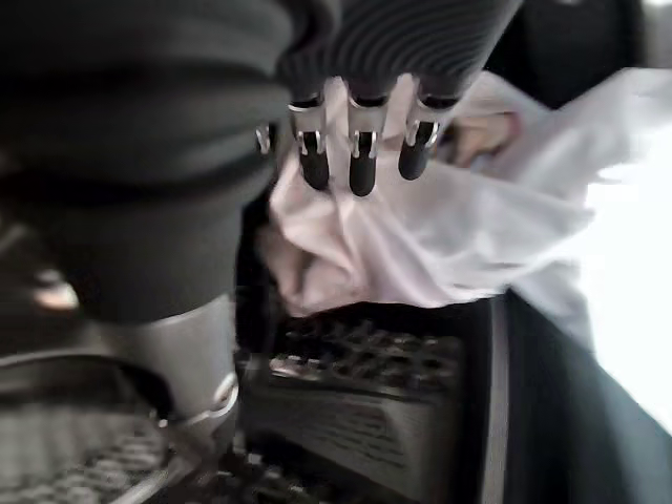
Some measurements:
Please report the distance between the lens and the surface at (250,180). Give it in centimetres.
6.5 cm

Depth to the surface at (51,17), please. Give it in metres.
0.037 m

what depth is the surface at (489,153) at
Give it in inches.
10.3 in

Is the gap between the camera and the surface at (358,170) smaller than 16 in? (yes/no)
Yes

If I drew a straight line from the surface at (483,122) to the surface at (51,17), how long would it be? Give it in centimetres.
29.1 cm

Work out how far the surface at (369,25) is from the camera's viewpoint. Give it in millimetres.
60 mm

